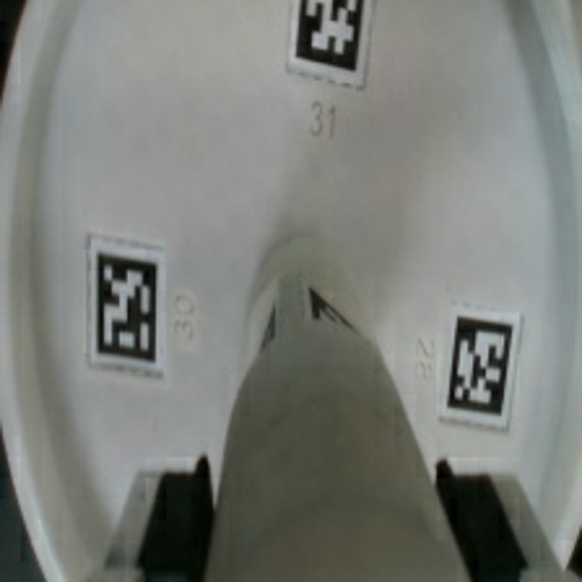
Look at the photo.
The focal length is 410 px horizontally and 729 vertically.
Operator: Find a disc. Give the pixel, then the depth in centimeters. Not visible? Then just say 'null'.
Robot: 157,159, 13 centimeters
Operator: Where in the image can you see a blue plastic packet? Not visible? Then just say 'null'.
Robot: null
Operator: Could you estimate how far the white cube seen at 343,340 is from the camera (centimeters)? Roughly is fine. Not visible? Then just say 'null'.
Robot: null
